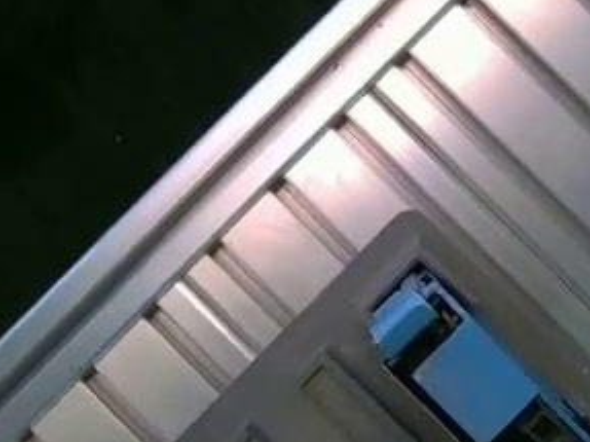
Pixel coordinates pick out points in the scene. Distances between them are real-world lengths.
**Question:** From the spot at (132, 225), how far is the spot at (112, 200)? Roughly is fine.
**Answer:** The distance is about 85 centimeters.

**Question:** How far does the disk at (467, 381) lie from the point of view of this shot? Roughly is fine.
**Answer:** 20 centimeters from the camera.

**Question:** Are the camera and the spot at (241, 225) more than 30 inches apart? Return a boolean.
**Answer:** false

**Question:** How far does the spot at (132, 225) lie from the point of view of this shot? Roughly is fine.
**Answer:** The spot at (132, 225) sits about 38 centimeters away.

